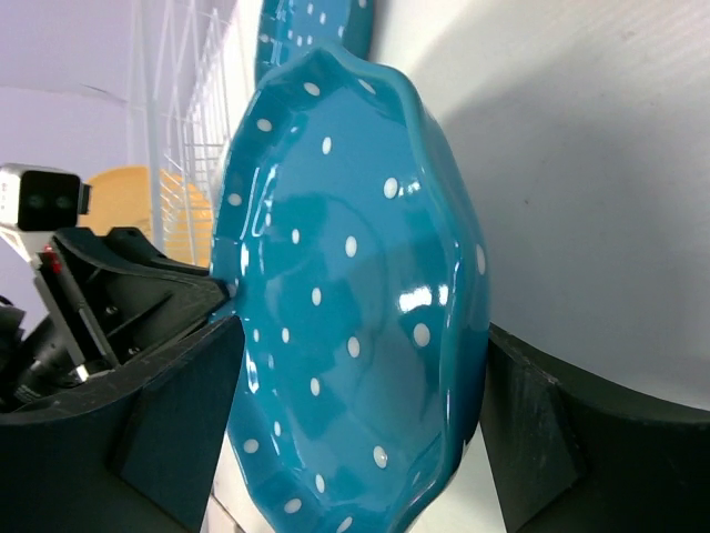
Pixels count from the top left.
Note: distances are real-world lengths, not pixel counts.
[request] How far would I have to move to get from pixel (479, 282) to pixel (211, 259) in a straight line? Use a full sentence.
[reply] Measured in 3D, the distance from pixel (479, 282) to pixel (211, 259) is 0.186 metres.
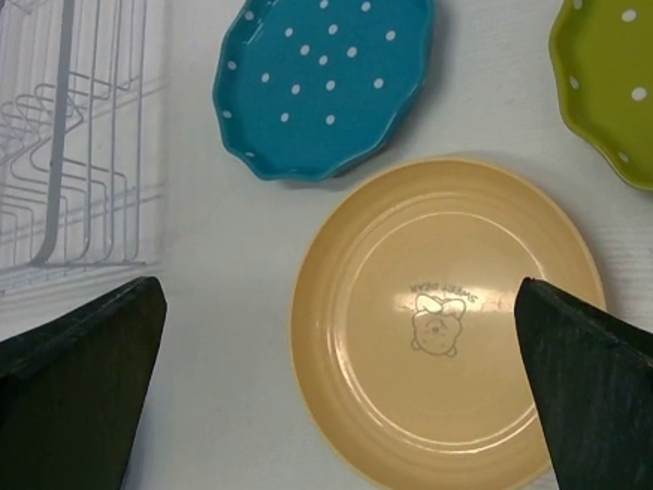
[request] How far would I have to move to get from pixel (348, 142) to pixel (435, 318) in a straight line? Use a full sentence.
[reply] Measured in 3D, the distance from pixel (348, 142) to pixel (435, 318) is 0.139 metres.
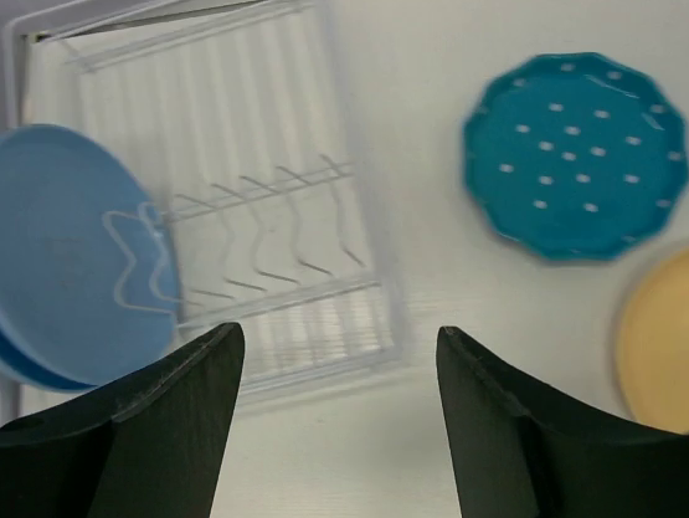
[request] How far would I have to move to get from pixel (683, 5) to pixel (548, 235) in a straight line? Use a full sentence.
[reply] Measured in 3D, the distance from pixel (683, 5) to pixel (548, 235) is 0.263 metres.
